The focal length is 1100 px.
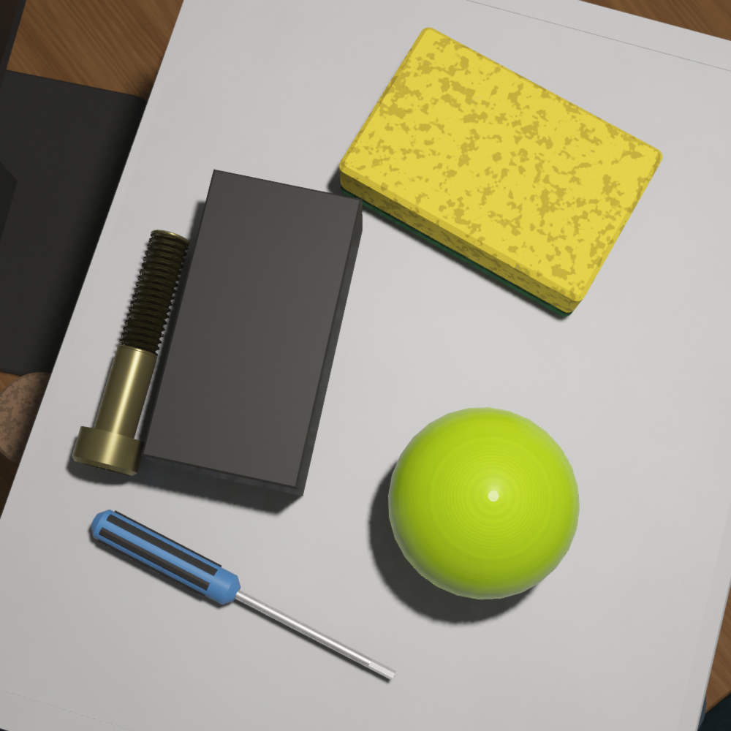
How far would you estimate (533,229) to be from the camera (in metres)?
0.408

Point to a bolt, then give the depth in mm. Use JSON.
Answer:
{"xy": [134, 361], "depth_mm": 408}

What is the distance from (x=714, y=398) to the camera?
42.4 centimetres

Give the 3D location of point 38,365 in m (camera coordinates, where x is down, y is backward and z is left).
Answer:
(0.000, -0.769, 0.230)

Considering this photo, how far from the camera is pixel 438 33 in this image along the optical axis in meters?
0.423

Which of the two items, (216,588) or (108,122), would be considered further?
(108,122)

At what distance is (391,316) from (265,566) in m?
0.108

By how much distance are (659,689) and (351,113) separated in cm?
25.4

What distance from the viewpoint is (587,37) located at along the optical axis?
452 mm

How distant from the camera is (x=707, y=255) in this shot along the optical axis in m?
0.435

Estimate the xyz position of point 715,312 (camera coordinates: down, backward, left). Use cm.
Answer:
(-2.1, -43.1, -13.8)

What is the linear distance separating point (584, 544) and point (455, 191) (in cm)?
14.2

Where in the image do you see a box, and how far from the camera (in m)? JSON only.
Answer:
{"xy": [256, 332], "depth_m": 0.391}

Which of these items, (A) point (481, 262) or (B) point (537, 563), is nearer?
(B) point (537, 563)

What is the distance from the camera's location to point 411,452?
374 millimetres

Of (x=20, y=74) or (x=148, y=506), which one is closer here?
(x=148, y=506)

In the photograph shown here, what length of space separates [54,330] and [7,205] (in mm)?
98

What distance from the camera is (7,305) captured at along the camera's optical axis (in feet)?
2.548

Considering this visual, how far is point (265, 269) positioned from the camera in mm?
395
